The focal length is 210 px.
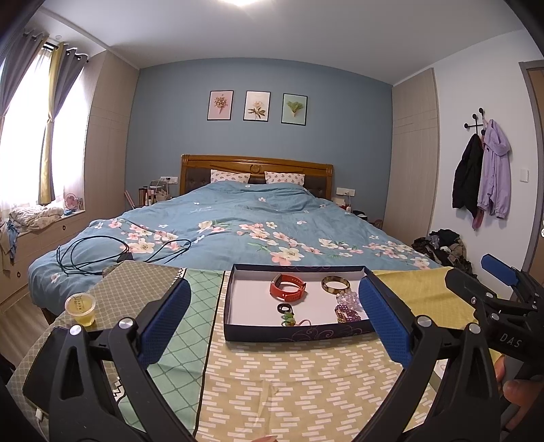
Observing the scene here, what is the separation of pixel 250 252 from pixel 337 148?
2.204 meters

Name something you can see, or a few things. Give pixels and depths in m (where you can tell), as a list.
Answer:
- shallow dark blue box (292, 334): 0.252 m
- purple bead flower (347, 300): 0.357 m
- blue floral quilt (238, 231): 0.844 m
- black ring (285, 309)
- orange-red watch band (288, 287)
- tortoiseshell bangle (336, 284)

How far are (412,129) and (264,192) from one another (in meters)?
1.962

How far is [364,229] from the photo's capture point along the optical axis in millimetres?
1259

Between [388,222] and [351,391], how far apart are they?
109.65 inches

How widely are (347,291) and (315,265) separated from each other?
0.289 meters

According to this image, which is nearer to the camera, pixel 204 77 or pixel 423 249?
pixel 423 249

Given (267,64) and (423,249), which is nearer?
(423,249)

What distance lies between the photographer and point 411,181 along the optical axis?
2.068 meters

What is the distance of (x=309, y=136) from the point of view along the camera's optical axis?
239.6 centimetres

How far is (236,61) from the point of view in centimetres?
211.4

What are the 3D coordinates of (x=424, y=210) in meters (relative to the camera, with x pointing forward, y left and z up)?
(1.843, -1.622, 0.097)

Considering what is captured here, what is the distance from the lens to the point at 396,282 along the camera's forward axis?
43.0 centimetres

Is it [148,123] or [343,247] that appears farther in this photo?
[148,123]

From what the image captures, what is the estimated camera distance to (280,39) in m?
1.680

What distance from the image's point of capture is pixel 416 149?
1.947 meters

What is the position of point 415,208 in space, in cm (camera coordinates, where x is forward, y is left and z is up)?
(200.3, -160.9, 12.6)

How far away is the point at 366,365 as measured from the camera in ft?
0.676
